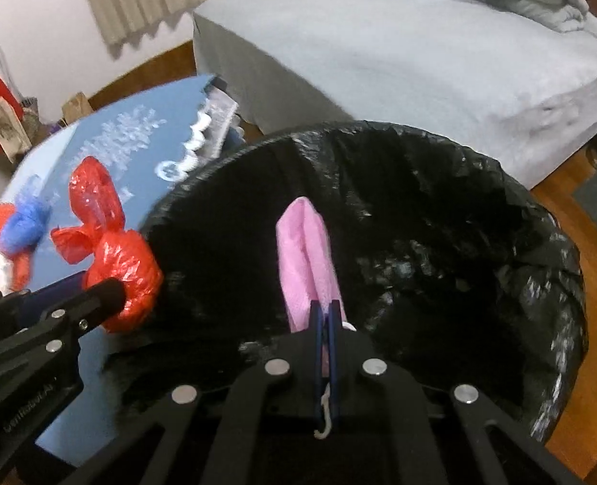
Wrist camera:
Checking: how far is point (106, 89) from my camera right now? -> 166 centimetres
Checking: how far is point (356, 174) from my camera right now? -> 27 centimetres
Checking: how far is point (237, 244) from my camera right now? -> 29 centimetres
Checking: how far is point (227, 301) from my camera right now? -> 30 centimetres
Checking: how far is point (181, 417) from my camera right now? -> 6 centimetres
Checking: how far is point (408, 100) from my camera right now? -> 38 centimetres
